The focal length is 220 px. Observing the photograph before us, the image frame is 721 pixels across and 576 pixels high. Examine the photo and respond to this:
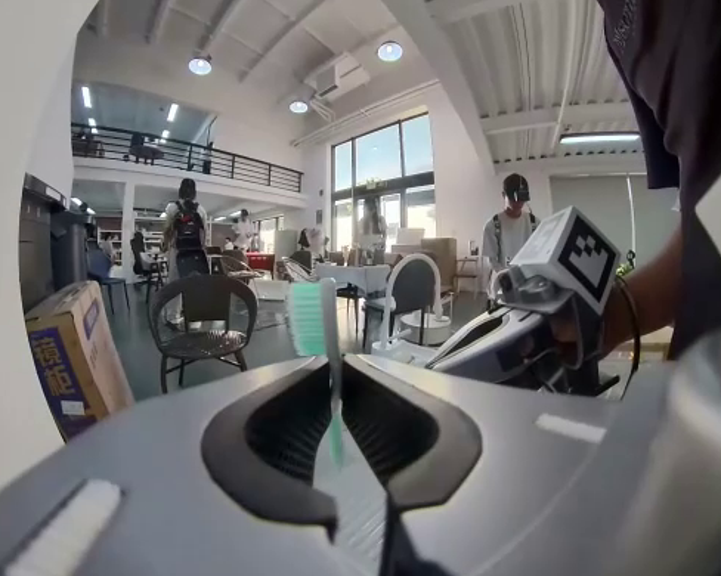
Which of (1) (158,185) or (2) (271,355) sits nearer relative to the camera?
(2) (271,355)

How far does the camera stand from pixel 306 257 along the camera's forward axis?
368.0cm

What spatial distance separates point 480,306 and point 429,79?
5.154 meters

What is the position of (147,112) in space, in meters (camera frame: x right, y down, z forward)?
(-5.227, -4.109, 2.912)

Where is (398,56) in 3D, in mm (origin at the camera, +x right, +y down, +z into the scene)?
(991, -4945, 3284)

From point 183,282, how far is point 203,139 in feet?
20.480

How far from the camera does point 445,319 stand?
2020 mm

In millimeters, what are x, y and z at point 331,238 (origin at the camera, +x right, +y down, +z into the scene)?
(-890, -1534, 6741)

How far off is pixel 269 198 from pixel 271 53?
4.071 m

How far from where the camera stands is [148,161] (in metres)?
3.434

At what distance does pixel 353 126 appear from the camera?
213.16 inches

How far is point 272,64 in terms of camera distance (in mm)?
3736

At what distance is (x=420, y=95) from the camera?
433.0 cm

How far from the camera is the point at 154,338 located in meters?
0.745

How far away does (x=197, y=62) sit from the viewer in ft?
7.871

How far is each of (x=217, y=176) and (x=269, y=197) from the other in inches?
65.25

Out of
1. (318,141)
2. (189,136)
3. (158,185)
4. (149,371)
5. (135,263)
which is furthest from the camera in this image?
(318,141)

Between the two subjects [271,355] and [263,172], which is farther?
[263,172]

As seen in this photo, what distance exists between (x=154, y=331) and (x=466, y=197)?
535.4 centimetres

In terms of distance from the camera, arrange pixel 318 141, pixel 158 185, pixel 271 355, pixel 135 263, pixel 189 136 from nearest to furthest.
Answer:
pixel 271 355 → pixel 135 263 → pixel 158 185 → pixel 189 136 → pixel 318 141

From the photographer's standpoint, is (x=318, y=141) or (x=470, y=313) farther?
(x=318, y=141)

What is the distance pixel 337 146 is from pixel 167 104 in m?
5.177

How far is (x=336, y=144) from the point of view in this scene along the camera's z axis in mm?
6178
